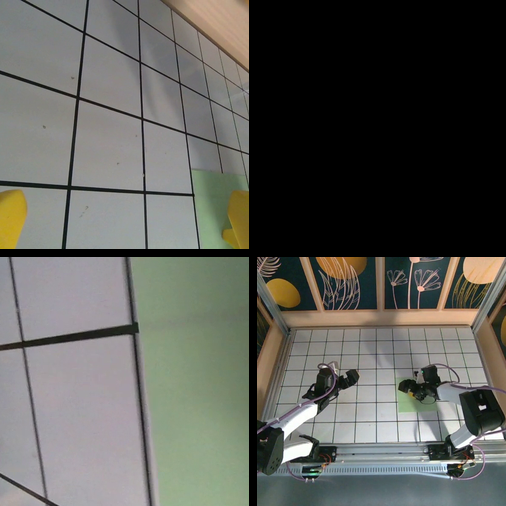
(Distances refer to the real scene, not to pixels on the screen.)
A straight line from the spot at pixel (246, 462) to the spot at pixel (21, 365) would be 6in long.
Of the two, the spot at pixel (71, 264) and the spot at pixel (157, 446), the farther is the spot at pixel (71, 264).
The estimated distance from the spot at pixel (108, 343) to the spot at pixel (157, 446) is 2in.
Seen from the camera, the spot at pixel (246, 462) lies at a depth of 4in.
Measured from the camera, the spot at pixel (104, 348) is 6in away.
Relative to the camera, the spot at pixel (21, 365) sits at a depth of 8in.
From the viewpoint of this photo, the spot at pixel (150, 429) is 5in away.
